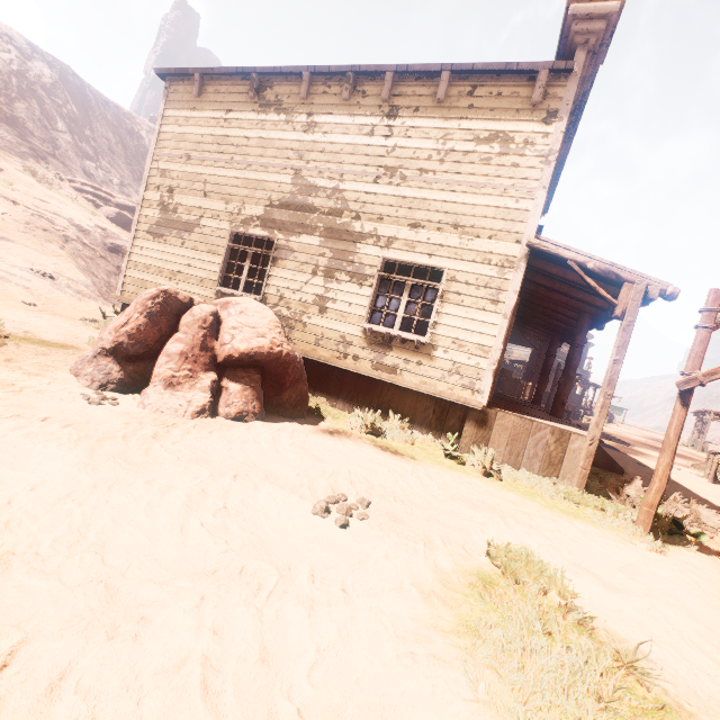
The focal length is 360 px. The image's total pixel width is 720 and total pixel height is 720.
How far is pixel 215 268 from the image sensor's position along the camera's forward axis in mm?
8938

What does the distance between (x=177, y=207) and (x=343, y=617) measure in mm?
10356

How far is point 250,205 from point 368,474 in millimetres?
7225

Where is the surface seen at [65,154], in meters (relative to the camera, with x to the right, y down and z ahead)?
(-28.37, -19.80, 34.72)

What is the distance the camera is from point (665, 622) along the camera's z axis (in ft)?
9.37

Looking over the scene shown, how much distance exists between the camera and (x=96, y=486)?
8.73ft

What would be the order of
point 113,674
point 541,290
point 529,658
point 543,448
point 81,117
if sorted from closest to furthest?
point 113,674, point 529,658, point 543,448, point 541,290, point 81,117

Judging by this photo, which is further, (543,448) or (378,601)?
(543,448)

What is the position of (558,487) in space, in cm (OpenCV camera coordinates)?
(313, 201, 568)

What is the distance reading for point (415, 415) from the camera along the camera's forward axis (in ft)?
23.7

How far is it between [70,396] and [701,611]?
22.5 feet

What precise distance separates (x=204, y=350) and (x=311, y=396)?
3047 millimetres

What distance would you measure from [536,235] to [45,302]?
1448 cm

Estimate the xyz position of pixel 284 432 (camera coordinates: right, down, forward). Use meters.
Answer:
(-1.08, 1.03, 5.10)

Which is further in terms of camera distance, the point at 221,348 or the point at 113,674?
the point at 221,348

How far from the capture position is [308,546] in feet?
8.56

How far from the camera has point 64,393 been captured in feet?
14.2

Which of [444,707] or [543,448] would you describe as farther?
[543,448]

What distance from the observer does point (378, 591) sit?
2344 mm

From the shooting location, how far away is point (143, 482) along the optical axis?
286 centimetres

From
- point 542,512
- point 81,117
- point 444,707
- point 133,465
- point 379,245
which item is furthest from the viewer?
point 81,117

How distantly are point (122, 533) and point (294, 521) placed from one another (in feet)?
3.84

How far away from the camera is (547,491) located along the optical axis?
18.2 feet
